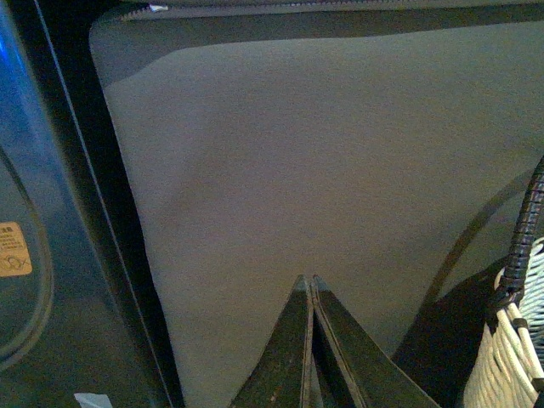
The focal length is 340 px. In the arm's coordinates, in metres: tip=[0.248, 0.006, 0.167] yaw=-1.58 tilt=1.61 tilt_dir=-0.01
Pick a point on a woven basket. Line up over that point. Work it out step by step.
Woven basket: pixel (518, 340)
Going straight down, the gripper lands at: (298, 283)
Offset right in the image ≈ 0.122 m
Offset up in the image ≈ 0.048 m (measured parallel to the ground, though from here the point appears below the landing spot)
Image right, in the arm's axes = (cos(yaw), sin(yaw)) = (cos(-1.58), sin(-1.58)) = (-0.009, -1.000)
Image up, in the arm's axes = (-sin(yaw), cos(yaw)) = (1.000, -0.009)
Move = offset right · image right + offset up · image up = 0.122 · (-0.009, -1.000) + 0.048 · (1.000, -0.009) = (0.047, -0.122) m
New position = tip + move = (0.248, 0.006) + (0.047, -0.122) = (0.295, -0.116) m
Distance to move = √(0.047² + (-0.122)²) = 0.131 m
Lined up to begin with (within 0.02 m)? 0.131 ≥ 0.02, so no
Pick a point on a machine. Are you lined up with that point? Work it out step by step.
Machine: pixel (51, 255)
Going straight down, the gripper lands at: (298, 283)
Offset right in the image ≈ -0.209 m
Offset up in the image ≈ 0.167 m
Image right, in the arm's axes = (cos(yaw), sin(yaw)) = (cos(-1.58), sin(-1.58)) = (-0.009, -1.000)
Image up, in the arm's axes = (-sin(yaw), cos(yaw)) = (1.000, -0.009)
Move = offset right · image right + offset up · image up = -0.209 · (-0.009, -1.000) + 0.167 · (1.000, -0.009) = (0.169, 0.207) m
New position = tip + move = (0.248, 0.006) + (0.169, 0.207) = (0.417, 0.213) m
Distance to move = √(0.169² + 0.207²) = 0.267 m
Lined up (within 0.02 m)? 0.267 ≥ 0.02, so no
